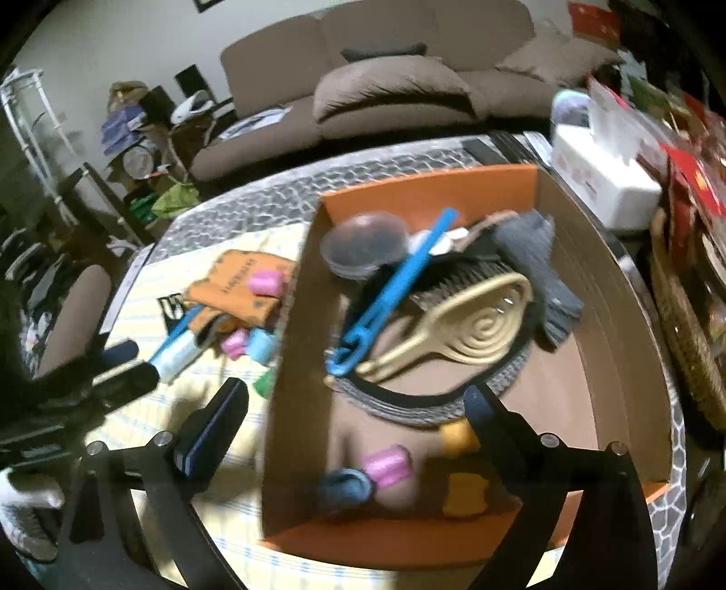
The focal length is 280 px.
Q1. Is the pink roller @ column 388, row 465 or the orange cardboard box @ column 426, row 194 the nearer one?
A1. The pink roller.

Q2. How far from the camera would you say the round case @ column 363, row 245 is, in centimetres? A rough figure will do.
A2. Roughly 25 cm.

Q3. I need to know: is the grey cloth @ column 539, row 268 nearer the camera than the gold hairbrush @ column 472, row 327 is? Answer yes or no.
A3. Yes.

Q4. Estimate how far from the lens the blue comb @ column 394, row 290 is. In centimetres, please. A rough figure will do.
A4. Roughly 21 cm.

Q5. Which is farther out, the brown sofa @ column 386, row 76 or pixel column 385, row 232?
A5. The brown sofa @ column 386, row 76.

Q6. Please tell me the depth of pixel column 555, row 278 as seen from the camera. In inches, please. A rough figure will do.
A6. Roughly 9 in.

